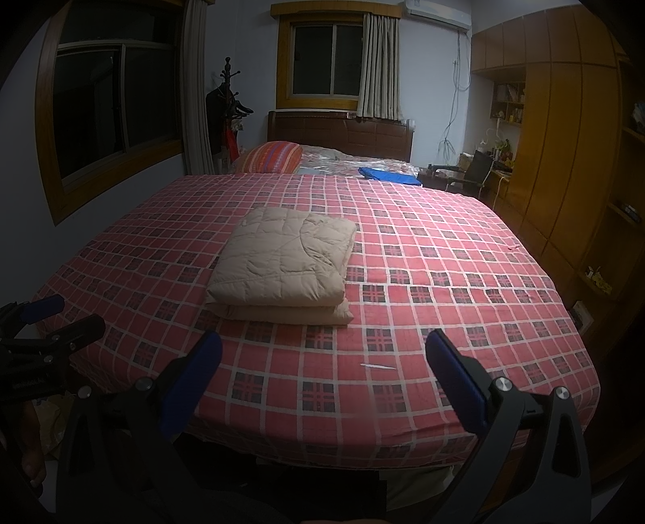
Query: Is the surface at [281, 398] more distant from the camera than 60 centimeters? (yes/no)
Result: no
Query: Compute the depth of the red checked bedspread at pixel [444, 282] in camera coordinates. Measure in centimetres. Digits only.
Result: 46.9
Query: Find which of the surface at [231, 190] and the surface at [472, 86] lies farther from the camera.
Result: surface at [472, 86]
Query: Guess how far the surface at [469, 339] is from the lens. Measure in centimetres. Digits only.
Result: 35.6
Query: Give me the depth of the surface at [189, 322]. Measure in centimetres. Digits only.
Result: 35.7
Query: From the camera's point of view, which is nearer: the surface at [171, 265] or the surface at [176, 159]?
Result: surface at [171, 265]
